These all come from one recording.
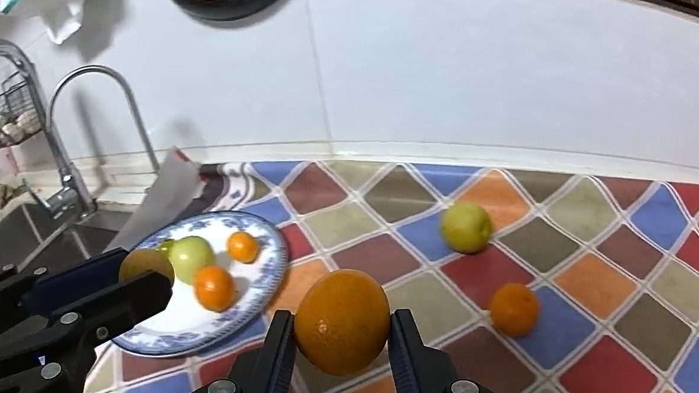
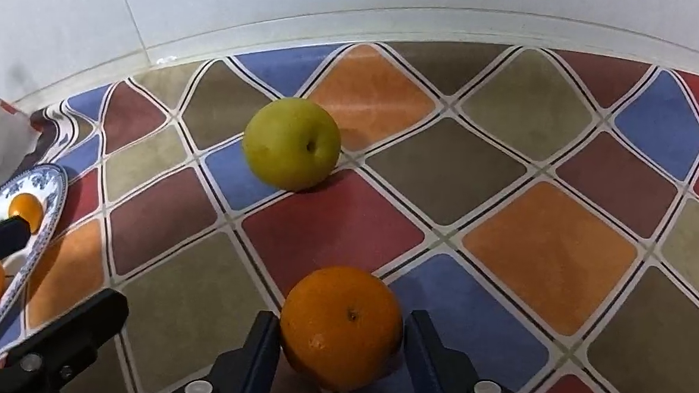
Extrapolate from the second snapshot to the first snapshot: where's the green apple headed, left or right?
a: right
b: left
a: right

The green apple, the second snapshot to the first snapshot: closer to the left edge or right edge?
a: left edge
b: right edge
b: right edge

